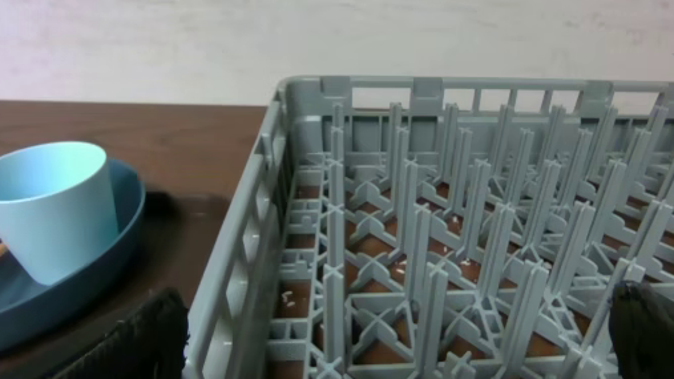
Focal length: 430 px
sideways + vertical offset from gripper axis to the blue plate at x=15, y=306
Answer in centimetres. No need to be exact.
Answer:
left by 21 cm, then down by 10 cm
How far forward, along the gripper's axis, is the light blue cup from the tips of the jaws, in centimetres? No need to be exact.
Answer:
approx. 15 cm
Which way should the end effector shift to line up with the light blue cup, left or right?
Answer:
left
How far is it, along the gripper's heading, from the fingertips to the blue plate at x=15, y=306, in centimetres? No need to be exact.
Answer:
approx. 11 cm
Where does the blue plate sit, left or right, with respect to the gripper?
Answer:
left
